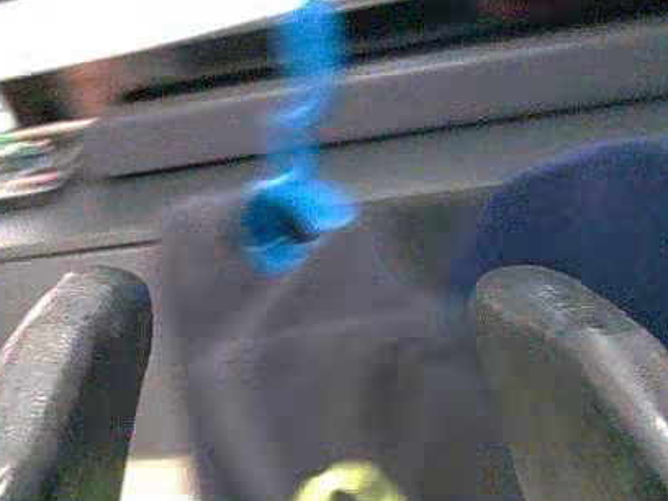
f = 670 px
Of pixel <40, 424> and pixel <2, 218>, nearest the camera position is pixel <40, 424>.
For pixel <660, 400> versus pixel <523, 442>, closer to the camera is pixel <660, 400>.
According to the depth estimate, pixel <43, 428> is 5.9 cm from the camera.
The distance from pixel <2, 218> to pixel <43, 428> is 87.2 cm.
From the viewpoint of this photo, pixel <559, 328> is 7.9 cm away.
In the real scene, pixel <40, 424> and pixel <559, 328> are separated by 5.7 cm, point to point.
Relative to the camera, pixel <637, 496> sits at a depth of 6.4 cm.
